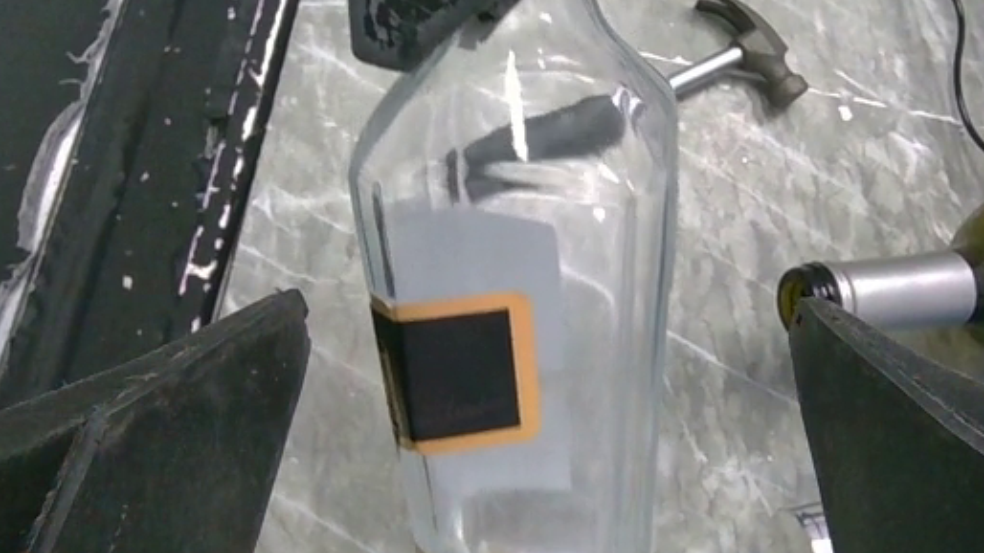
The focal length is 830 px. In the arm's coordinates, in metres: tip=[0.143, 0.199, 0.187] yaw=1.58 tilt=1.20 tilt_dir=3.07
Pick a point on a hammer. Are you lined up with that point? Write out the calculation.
Hammer: pixel (575, 131)
Going straight down, the gripper lands at: (521, 343)
Gap right in the image ≈ 0.006 m
Gap up in the image ≈ 0.040 m
Image right, in the arm's axes = (cos(yaw), sin(yaw)) = (cos(1.58), sin(1.58)) = (-0.009, 1.000)
Image up, in the arm's axes = (-sin(yaw), cos(yaw)) = (-1.000, -0.009)
Move = gap right × image right + gap up × image up = 0.006 × (-0.009, 1.000) + 0.040 × (-1.000, -0.009) = (-0.040, 0.006) m
New position = tip + move = (0.143, 0.199) + (-0.040, 0.006) = (0.103, 0.205) m
Distance to move = √((-0.040)² + 0.006²) = 0.040 m
Lined up (within 0.02 m)? 0.040 ≥ 0.02, so no
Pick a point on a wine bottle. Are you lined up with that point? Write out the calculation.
Wine bottle: pixel (512, 180)
Going straight down, the gripper lands at: (521, 343)
Gap right in the image ≈ -0.006 m
Gap up in the image ≈ 0.030 m
Image right, in the arm's axes = (cos(yaw), sin(yaw)) = (cos(1.58), sin(1.58)) = (-0.009, 1.000)
Image up, in the arm's axes = (-sin(yaw), cos(yaw)) = (-1.000, -0.009)
Move = gap right × image right + gap up × image up = -0.006 × (-0.009, 1.000) + 0.030 × (-1.000, -0.009) = (-0.030, -0.006) m
New position = tip + move = (0.143, 0.199) + (-0.030, -0.006) = (0.113, 0.193) m
Distance to move = √((-0.030)² + (-0.006)²) = 0.031 m
Lined up (within 0.02 m)? 0.031 ≥ 0.02, so no
